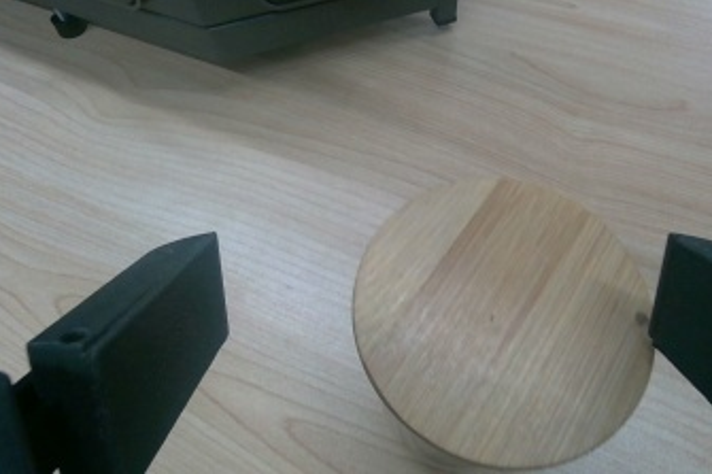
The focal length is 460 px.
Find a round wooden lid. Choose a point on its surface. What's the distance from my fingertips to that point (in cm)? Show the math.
Where the fingertips would meet: at (433, 245), depth ~ 11.2 cm
Round wooden lid: at (500, 319), depth ~ 9.5 cm
Ahead = object depth - fingertip depth = 9.5 - 11.2 = -1.7 cm
Right of the fingertips ~ 1.3 cm
Down from the fingertips ~ 1.4 cm
Straight-line distance = sqrt(ahead**2 + right**2 + down**2) = sqrt((-1.7)**2 + 1.3**2 + 1.4**2) = 2.6 cm
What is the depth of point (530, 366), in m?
0.091
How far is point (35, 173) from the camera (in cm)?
21.9
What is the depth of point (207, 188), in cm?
21.0
